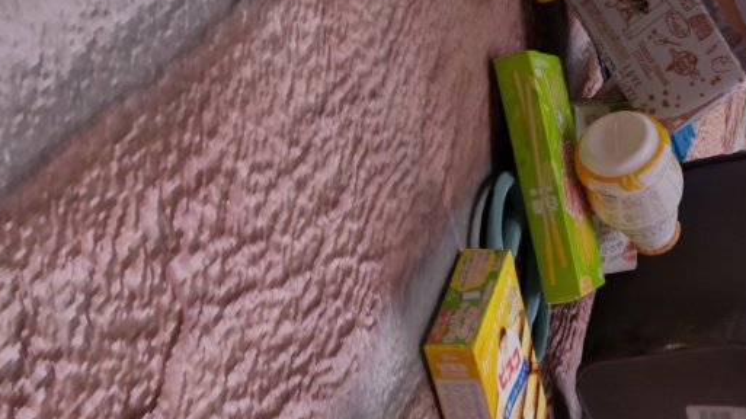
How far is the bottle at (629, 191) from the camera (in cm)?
87.3
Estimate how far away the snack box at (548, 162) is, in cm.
85.4
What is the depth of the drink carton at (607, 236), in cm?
93.5
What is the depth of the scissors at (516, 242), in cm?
86.8
